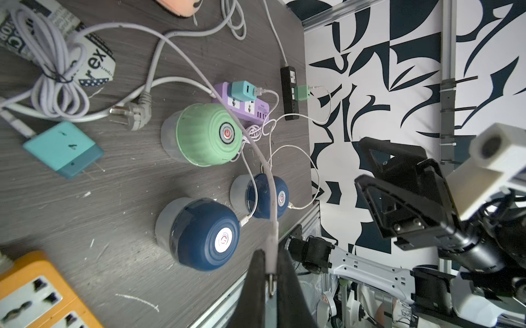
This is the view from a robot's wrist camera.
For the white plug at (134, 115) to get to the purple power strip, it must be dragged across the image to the right.
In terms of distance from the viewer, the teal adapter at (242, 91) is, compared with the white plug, farther.
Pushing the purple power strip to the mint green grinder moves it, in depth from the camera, closer
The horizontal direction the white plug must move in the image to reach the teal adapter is right.
